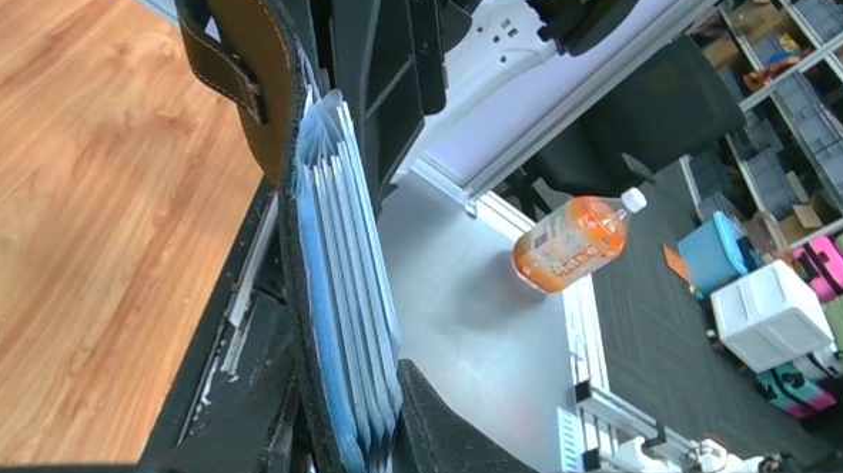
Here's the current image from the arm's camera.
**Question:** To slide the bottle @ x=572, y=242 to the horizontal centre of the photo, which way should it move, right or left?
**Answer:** Left

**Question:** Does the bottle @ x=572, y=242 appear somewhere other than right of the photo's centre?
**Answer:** No

